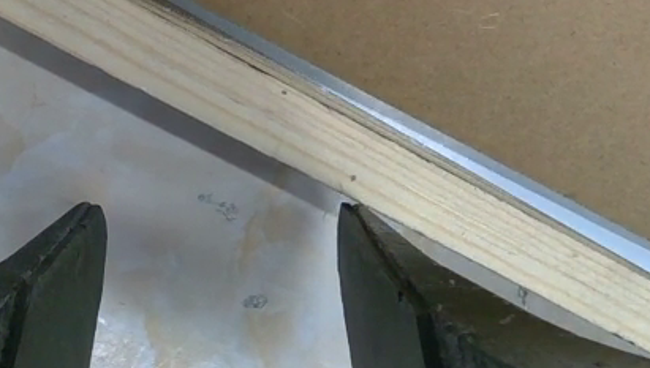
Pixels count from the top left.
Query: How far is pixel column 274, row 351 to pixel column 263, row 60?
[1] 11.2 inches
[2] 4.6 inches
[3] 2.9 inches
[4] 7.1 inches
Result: 3
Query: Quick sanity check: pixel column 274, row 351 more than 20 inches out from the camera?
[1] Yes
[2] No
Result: 2
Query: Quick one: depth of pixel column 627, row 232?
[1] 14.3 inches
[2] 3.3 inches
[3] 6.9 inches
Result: 3
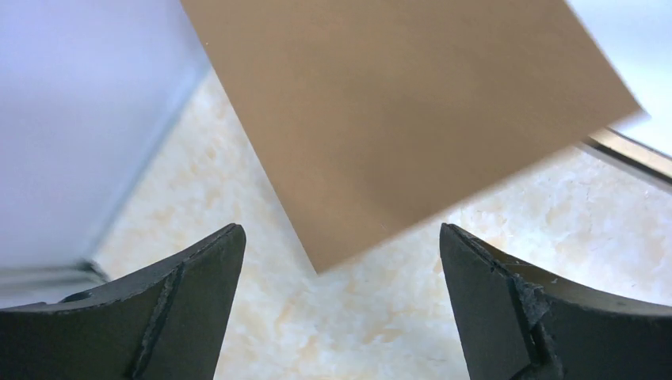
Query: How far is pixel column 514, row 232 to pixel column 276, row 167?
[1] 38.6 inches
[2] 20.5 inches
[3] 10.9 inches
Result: 3
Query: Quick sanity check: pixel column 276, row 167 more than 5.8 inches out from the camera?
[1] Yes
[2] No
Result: 1
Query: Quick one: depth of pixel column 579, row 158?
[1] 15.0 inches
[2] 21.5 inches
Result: 1
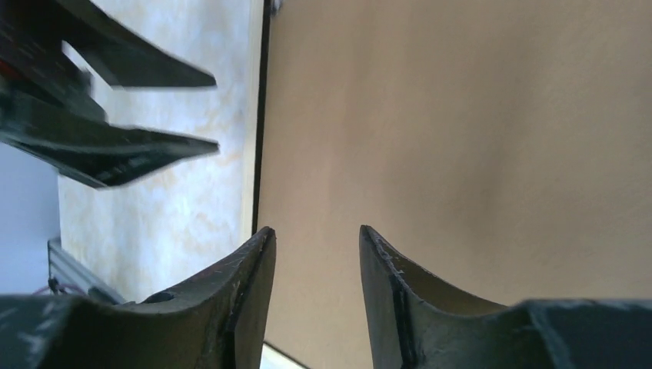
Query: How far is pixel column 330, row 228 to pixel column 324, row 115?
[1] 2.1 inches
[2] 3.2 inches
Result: 2
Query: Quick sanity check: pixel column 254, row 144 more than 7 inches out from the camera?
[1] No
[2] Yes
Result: 2
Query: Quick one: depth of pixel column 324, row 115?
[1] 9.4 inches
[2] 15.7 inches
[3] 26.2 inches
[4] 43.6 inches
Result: 1
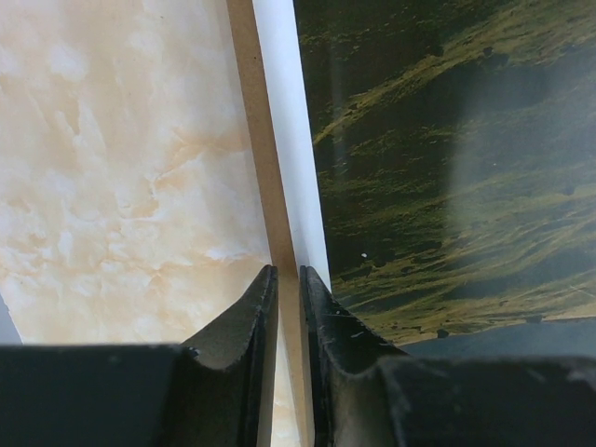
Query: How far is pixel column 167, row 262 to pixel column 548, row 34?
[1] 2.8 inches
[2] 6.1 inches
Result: 2
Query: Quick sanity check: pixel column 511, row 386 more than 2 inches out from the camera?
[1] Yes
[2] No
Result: 2
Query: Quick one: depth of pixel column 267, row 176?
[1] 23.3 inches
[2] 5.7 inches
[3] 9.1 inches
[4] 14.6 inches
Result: 2
